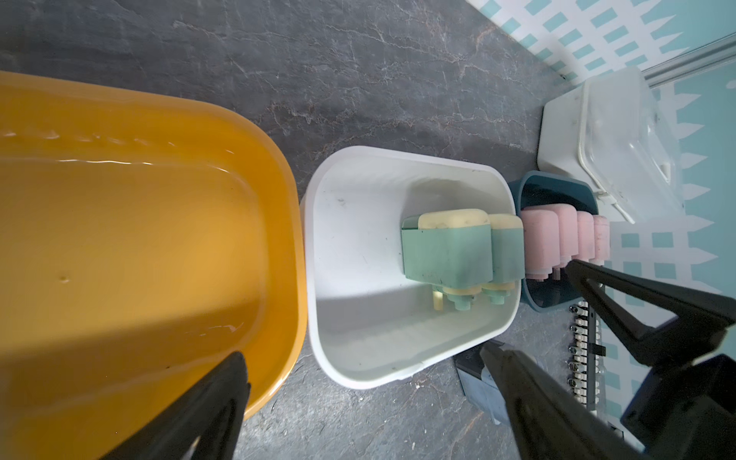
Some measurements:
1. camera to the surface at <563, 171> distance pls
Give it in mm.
432 millimetres
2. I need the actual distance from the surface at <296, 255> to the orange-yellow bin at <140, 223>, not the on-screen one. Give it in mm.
107 millimetres
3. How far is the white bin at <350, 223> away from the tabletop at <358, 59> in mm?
164 millimetres
